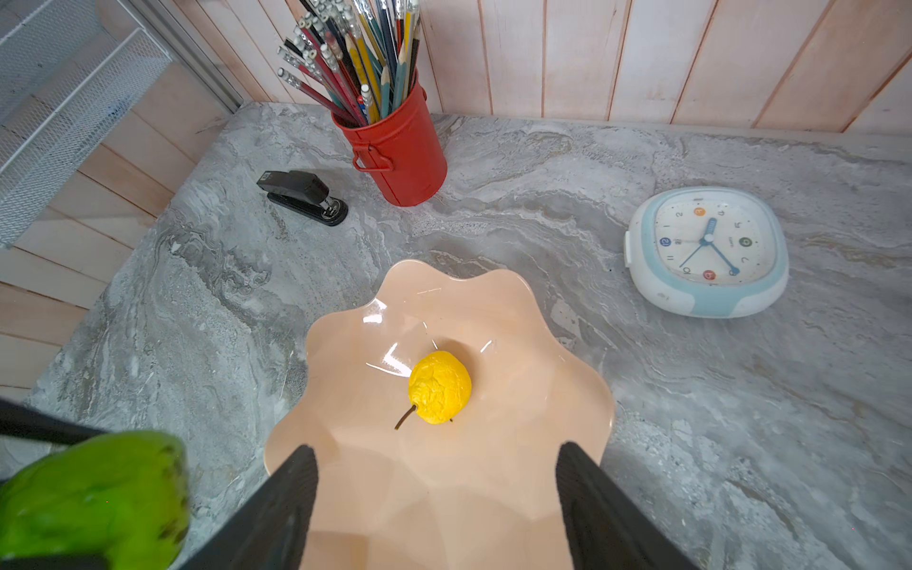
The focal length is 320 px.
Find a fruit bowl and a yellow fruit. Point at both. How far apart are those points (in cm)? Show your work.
Fruit bowl: at (441, 495), depth: about 25.2 cm
Yellow fruit: at (438, 381), depth: about 24.4 cm
Offset in the image plane: about 8.8 cm
Depth offset = 25.2 - 24.4 = 0.8 cm
Total distance = sqrt(offset in the image plane^2 + depth offset^2) = sqrt(8.8^2 + 0.8^2) = 8.8 cm
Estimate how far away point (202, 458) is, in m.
0.343
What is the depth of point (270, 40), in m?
0.501
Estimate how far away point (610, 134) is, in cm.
34.9
